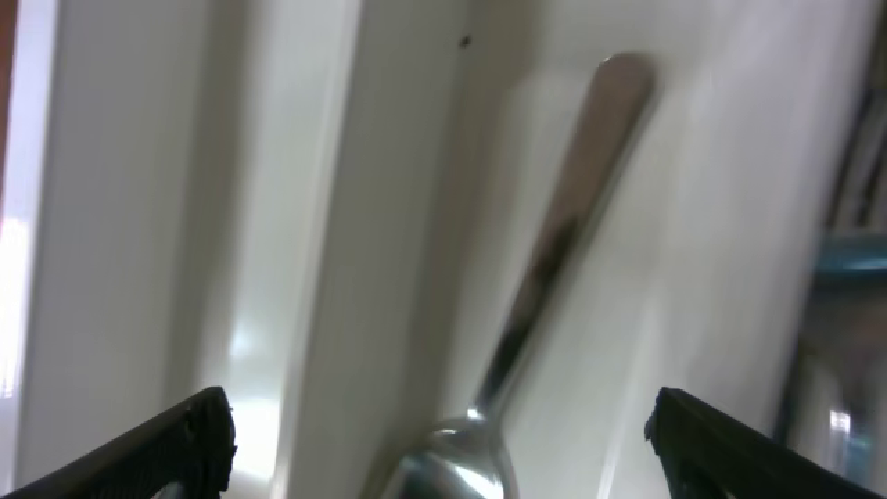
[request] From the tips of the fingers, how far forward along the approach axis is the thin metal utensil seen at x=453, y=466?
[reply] I'd say 38 mm.
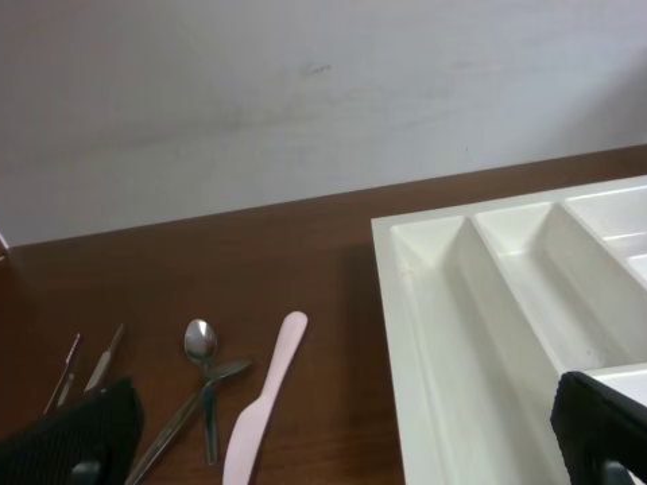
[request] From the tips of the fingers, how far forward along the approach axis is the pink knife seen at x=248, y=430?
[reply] I'd say 143 mm.
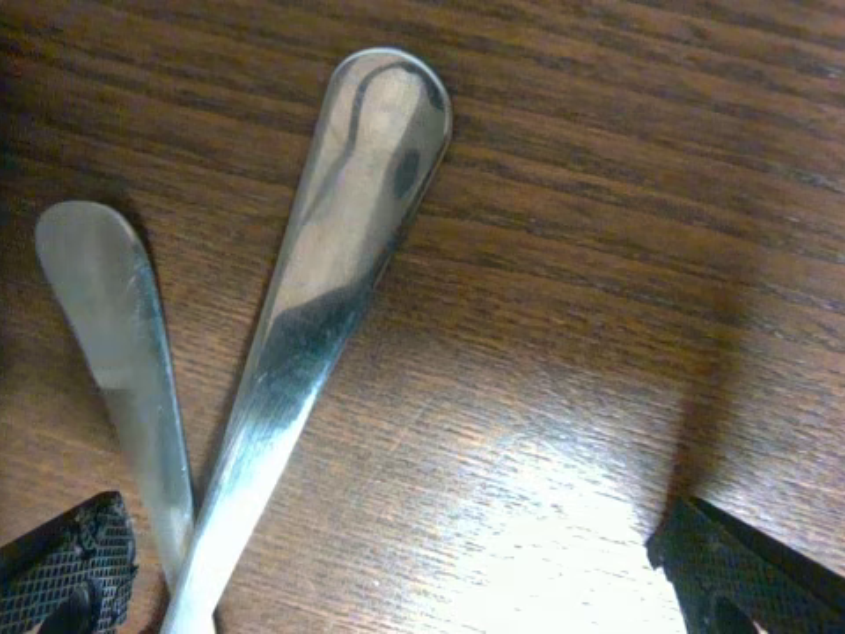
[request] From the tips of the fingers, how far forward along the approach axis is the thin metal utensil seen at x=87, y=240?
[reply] I'd say 17 mm.
